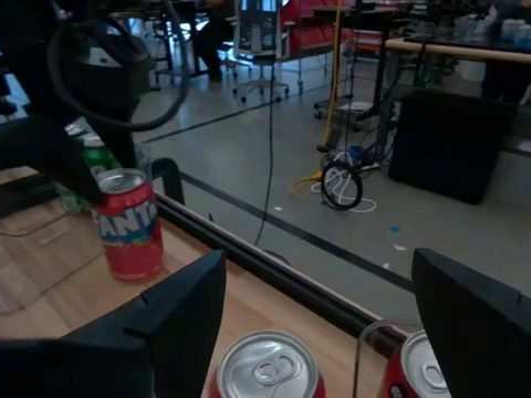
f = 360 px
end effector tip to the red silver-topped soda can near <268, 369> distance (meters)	0.115
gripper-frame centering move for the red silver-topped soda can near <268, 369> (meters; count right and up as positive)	[-0.016, -0.099]
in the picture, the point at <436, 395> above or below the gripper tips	below
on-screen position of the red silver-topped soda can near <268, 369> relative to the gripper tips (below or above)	below
